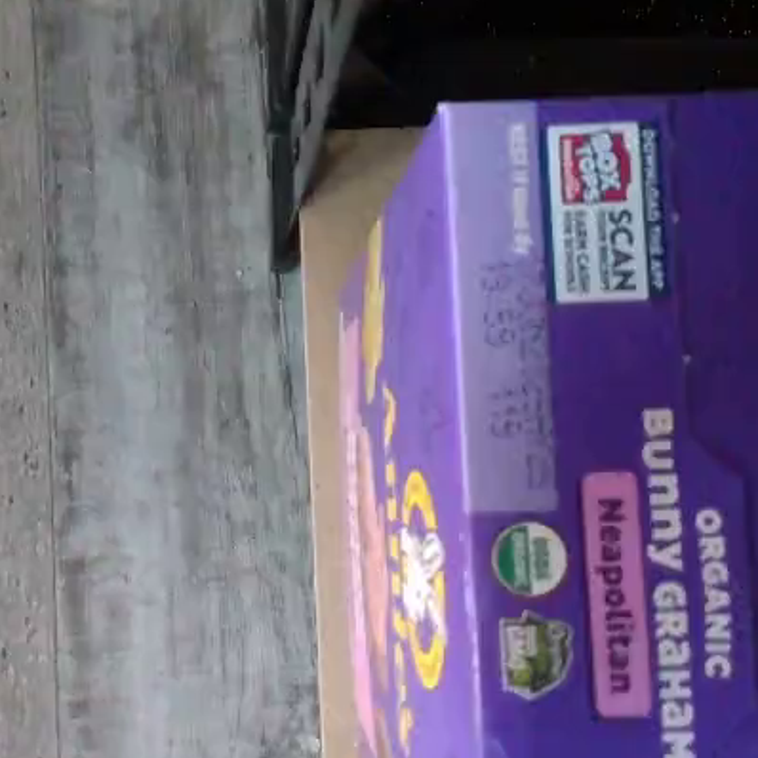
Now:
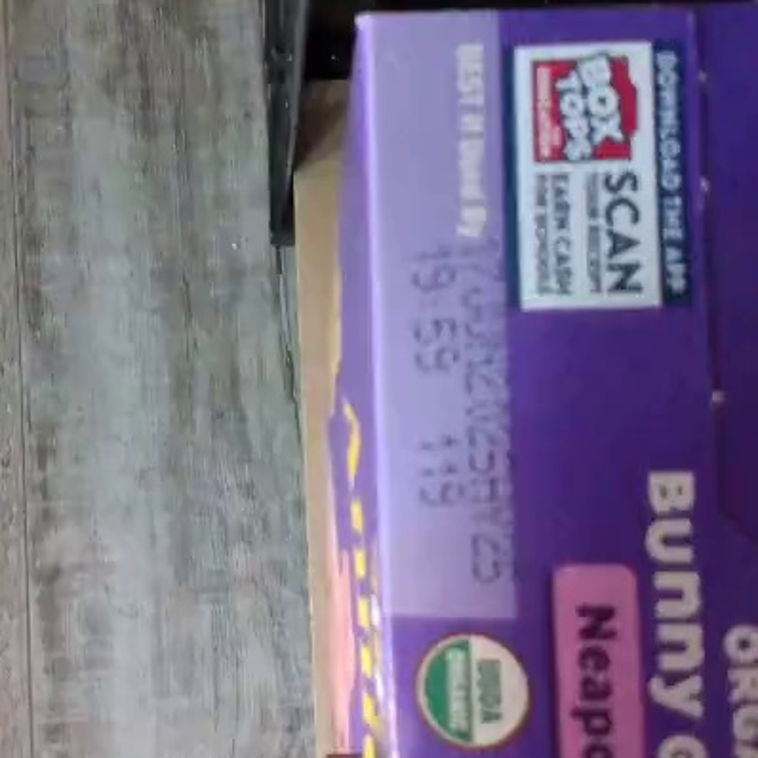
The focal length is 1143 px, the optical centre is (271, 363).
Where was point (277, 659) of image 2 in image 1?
[278, 641]
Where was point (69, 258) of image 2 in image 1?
[92, 283]
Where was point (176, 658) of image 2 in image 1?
[187, 640]
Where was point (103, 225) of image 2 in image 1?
[122, 255]
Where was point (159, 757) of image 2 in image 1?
[172, 730]
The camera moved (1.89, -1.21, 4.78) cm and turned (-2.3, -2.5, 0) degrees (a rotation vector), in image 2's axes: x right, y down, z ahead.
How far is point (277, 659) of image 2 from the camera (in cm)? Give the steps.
Same point in image 1: (278, 641)
Lens distortion: small
Corrected for the turn = (278, 641) rotated by (2.3, 2.5, 0) degrees = (328, 593)
Parallax in y = 593 - 659 = -66 px
Pixels from centre = 593 - 363 = 230 px
Depth = (focal length * move down - pixels from centre * move ahead) / parallax = (1143 * (-1.21) - 230 * 4.78) / (-66) = (-1383.03 - 1099.4) / (-66) = -2482.43 / (-66) = 37.6 cm
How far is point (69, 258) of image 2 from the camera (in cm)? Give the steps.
Same point in image 1: (92, 283)
Lens distortion: small
Corrected for the turn = (92, 283) rotated by (2.3, 2.5, 0) degrees = (142, 237)
Parallax in x = 142 - 69 = 73 px
Pixels from centre = 142 - 271 = -129 px
Depth = (focal length * move right - pixels from centre * move ahead) / parallax = (1143 * 1.89 - (-129) * 4.78) / 73 = (2160.27 - (-616.62)) / 73 = 2776.89 / 73 = 38.0 cm
